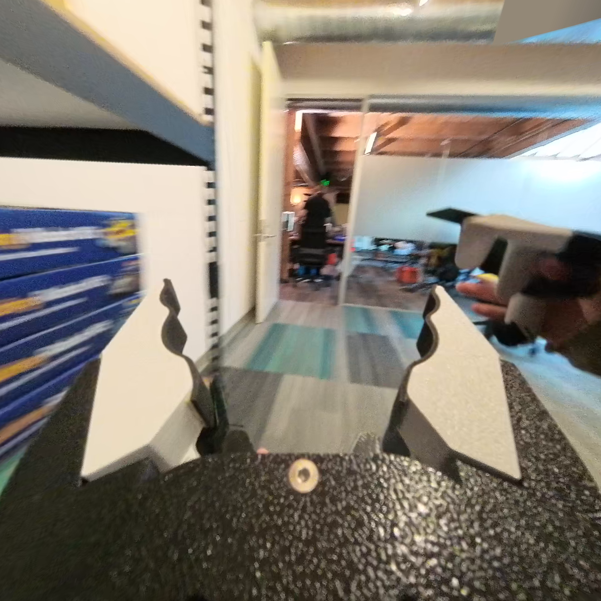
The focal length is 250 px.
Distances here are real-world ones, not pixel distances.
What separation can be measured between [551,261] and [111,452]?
0.258m

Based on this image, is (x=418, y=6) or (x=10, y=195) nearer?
(x=10, y=195)

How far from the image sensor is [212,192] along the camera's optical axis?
468 millimetres

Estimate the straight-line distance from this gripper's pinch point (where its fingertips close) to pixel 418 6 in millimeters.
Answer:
2915

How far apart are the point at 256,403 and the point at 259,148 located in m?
2.322

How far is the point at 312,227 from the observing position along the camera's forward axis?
4149mm

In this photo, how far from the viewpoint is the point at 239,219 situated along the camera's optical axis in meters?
2.215

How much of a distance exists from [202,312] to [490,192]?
3369mm

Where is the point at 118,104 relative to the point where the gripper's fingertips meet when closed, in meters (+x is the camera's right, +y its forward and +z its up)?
(-0.184, 0.102, 0.183)

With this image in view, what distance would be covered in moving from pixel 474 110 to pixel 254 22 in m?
2.982

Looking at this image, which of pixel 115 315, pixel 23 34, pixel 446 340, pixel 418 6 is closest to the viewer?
pixel 446 340

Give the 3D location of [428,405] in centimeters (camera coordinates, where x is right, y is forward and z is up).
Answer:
(3.4, 6.7, -2.8)

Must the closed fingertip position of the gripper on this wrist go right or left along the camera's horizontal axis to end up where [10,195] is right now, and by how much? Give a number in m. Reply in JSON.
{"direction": "left", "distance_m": 0.772}

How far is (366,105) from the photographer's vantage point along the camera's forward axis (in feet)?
9.107

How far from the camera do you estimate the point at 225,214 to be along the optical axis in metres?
1.936

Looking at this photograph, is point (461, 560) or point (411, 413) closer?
point (461, 560)

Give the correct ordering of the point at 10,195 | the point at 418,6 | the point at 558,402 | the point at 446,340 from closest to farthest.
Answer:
1. the point at 446,340
2. the point at 10,195
3. the point at 558,402
4. the point at 418,6

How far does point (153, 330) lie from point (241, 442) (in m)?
0.056

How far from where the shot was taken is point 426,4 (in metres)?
1.866

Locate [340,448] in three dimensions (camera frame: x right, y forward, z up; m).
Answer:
(0.198, 1.240, -0.729)

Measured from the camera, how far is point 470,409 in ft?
0.217

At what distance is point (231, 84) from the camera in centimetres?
179.5

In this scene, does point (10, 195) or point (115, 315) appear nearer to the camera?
point (115, 315)

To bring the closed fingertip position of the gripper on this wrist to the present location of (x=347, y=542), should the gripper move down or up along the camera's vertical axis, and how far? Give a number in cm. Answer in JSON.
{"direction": "down", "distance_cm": 5.5}

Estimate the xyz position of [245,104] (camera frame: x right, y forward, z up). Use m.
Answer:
(-0.450, 2.053, 1.600)

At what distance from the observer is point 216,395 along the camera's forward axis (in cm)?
48.9

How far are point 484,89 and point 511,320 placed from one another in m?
3.652
